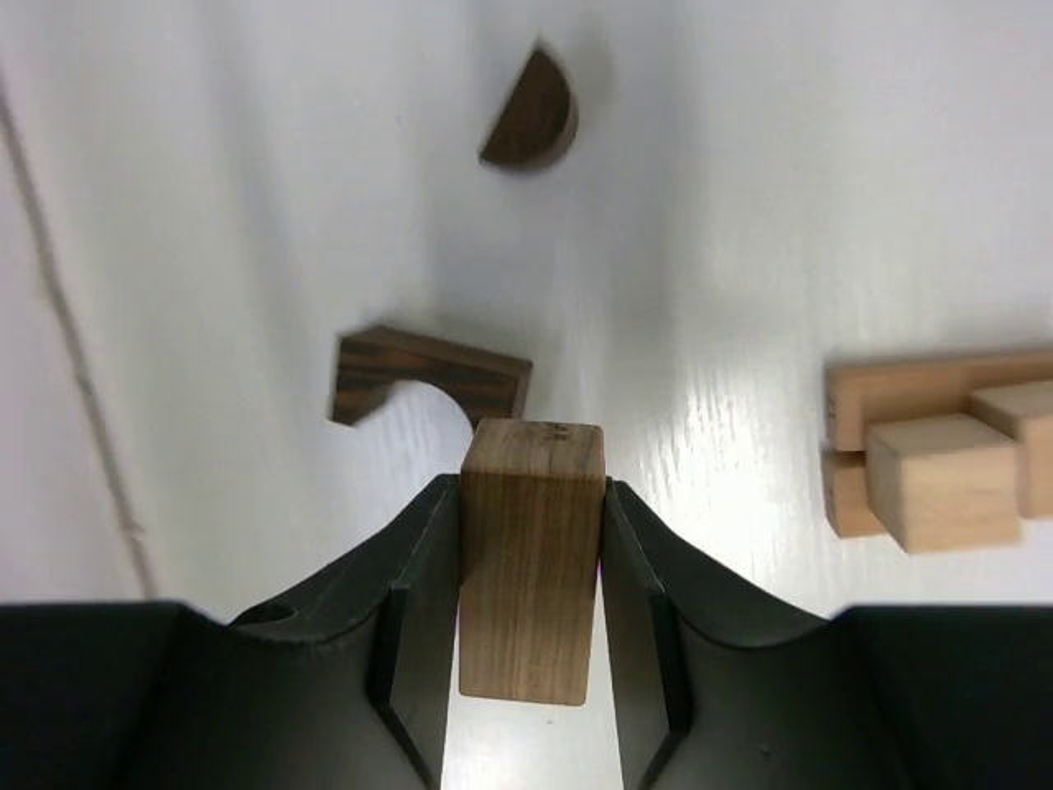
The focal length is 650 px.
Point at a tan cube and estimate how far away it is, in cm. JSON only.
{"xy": [941, 473], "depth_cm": 17.2}
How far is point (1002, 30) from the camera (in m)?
0.180
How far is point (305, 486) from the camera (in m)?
0.249
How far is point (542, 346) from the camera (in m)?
0.222
